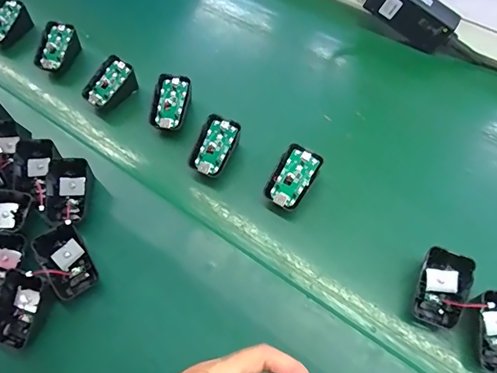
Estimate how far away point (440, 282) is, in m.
0.36
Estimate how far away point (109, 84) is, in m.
0.50
